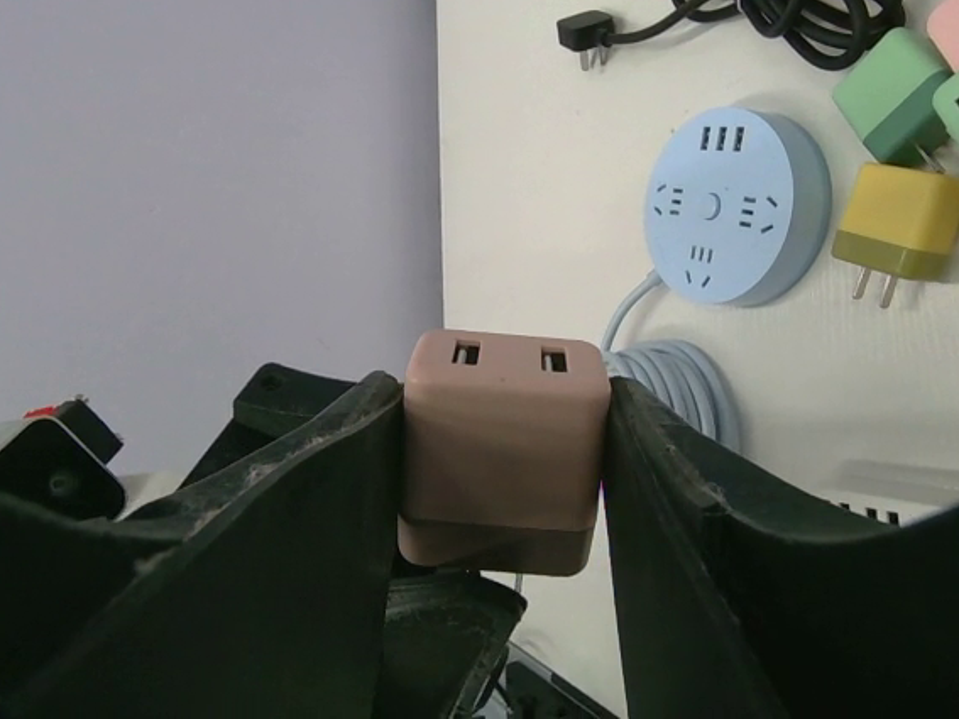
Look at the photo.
If the dusty-pink two-port USB plug seen at [503, 449] were stacked directly on top of the round blue socket, which way would the dusty-pink two-port USB plug seen at [503, 449] have to shift sideways in the image: right or left?
Answer:
right
With the camera looking straight north, which compass direction, west or east, leads from the yellow plug seen at [900, 225] toward the round blue socket?
Answer:
west
If the camera image were flipped horizontally, on which side of the dusty-pink two-port USB plug seen at [503, 449] would the yellow plug seen at [900, 225] appear, right or left?
Answer:
left
Using a depth slice that isolates whichever of the dusty-pink two-port USB plug seen at [503, 449] and the round blue socket is nearer, would the slice exclude the round blue socket?
Answer:
yes
If a photographer sorted just the yellow plug seen at [900, 225] and the dusty-pink two-port USB plug seen at [503, 449] into near and far layers, would the dusty-pink two-port USB plug seen at [503, 449] go in the background or the foreground?
Answer:
the foreground
